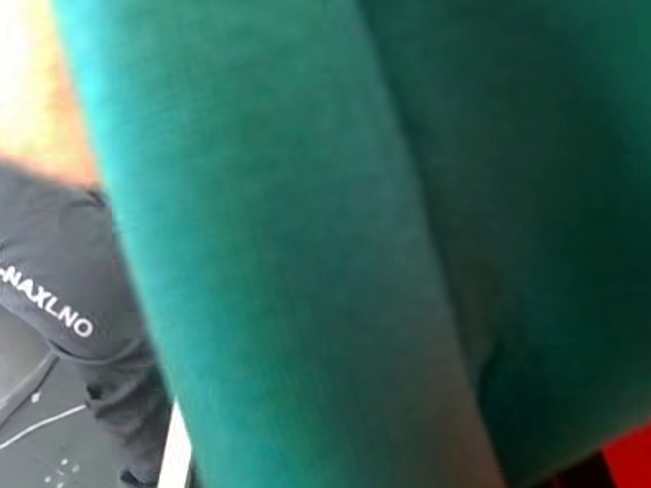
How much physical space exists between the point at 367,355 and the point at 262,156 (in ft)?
0.060

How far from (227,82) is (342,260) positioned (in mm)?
17

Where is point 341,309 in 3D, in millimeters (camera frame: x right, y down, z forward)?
(1, 5, 53)

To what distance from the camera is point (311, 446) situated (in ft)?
0.171

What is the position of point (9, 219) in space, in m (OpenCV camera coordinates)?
(-0.286, -0.022, 0.579)

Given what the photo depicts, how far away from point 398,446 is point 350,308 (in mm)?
12

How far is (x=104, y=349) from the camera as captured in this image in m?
0.568

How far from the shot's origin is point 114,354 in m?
0.571

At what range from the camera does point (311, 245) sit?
53mm

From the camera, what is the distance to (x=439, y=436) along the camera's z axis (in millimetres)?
56

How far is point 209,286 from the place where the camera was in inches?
2.06

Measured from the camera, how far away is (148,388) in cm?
59.3

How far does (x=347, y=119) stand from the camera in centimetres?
5.5

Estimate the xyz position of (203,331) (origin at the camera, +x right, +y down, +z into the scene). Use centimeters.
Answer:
(-1.0, 0.7, 5.3)

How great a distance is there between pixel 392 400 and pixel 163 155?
28mm

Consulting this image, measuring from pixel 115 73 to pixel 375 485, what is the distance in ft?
0.131

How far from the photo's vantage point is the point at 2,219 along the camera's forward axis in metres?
0.580
